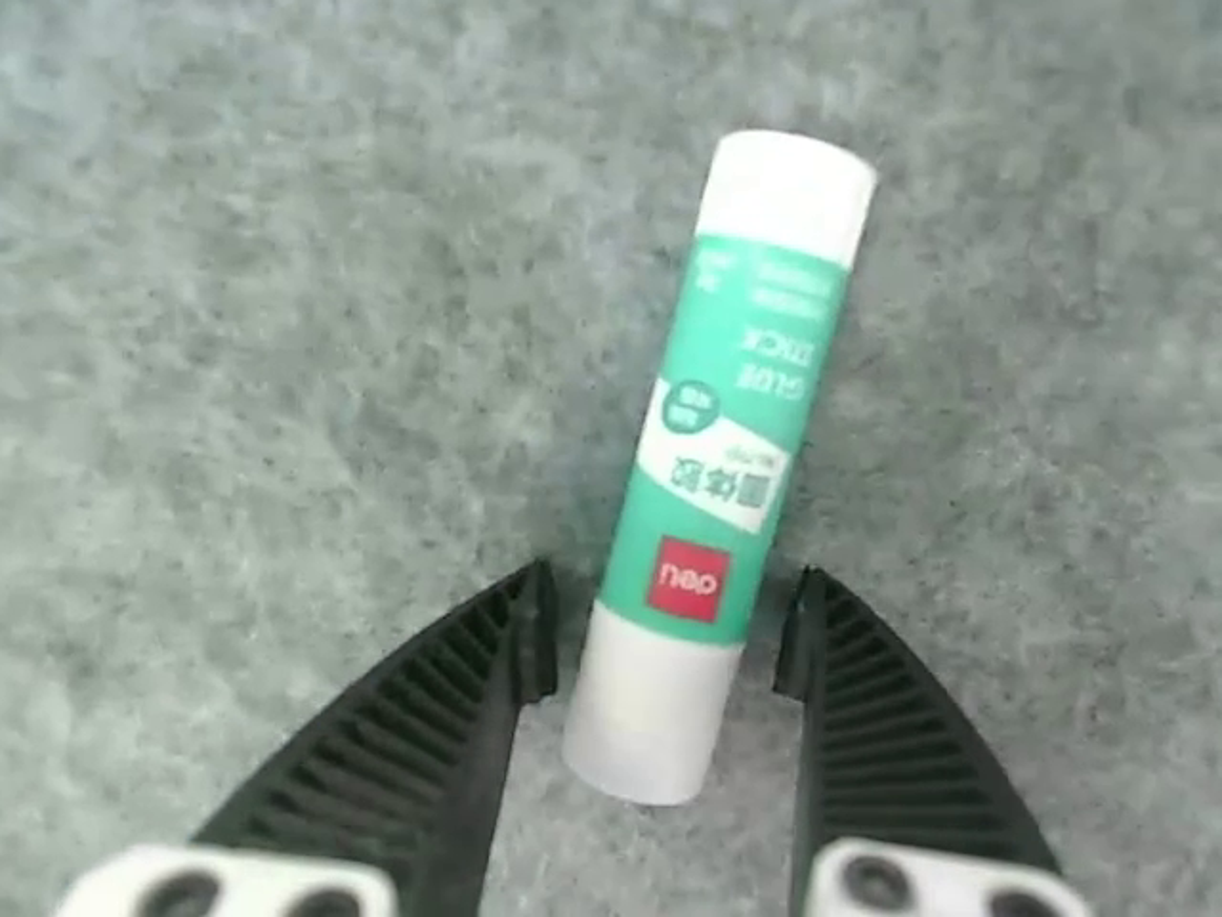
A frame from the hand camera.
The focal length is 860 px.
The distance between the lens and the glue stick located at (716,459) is 11 centimetres.
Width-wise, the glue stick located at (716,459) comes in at 2 centimetres.
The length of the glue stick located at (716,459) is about 9 centimetres.
